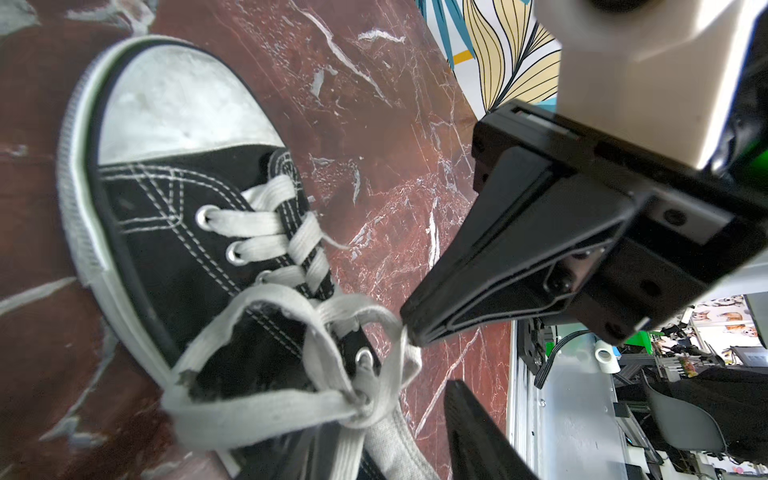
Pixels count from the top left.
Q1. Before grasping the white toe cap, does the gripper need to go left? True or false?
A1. True

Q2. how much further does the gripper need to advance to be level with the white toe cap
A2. Approximately 5.3 centimetres

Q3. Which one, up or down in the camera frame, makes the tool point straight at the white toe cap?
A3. Up

